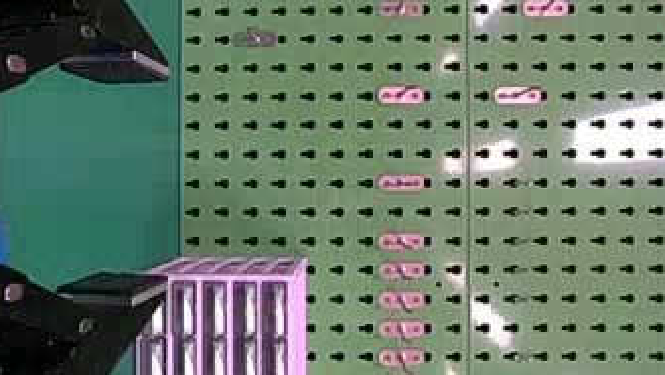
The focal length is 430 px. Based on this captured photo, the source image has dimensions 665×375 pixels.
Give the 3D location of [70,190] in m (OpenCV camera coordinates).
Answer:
(-0.457, 0.005, 0.756)

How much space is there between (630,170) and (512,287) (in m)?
0.284

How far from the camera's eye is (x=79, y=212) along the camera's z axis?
2.478 ft

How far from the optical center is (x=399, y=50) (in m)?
0.720

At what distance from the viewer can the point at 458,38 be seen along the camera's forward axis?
74.0cm

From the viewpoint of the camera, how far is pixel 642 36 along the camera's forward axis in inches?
27.42

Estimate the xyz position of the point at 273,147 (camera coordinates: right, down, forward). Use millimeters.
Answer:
(-101, -70, 734)

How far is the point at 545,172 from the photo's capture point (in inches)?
27.96

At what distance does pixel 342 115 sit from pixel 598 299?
1.817ft

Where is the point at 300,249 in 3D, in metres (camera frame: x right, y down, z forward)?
(-0.053, 0.106, 0.735)

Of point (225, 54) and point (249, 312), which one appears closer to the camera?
point (249, 312)

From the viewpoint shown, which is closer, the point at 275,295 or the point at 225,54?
the point at 275,295

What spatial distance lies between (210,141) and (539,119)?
0.566 metres

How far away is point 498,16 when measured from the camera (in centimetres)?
71.0

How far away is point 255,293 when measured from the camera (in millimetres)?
584

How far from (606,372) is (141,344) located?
744 mm

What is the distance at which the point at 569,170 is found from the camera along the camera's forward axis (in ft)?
2.324

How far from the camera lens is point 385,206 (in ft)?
2.381

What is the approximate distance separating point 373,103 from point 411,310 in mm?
360

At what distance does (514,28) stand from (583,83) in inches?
5.95

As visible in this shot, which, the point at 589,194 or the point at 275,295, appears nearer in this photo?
the point at 275,295
